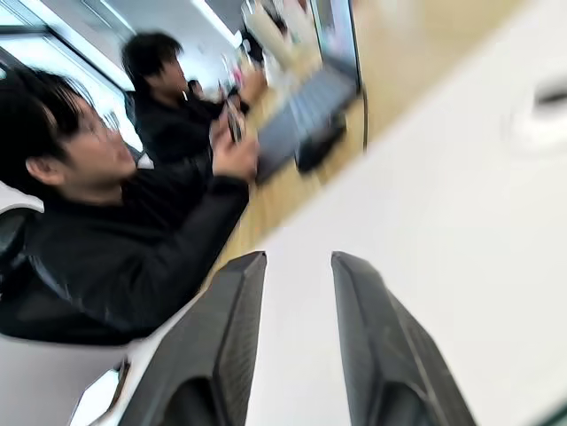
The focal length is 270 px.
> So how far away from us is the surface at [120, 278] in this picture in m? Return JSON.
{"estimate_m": 0.476}
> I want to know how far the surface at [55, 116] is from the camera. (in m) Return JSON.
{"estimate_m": 0.510}
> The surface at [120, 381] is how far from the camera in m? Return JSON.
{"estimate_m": 0.438}
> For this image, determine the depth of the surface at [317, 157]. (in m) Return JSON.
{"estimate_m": 0.416}
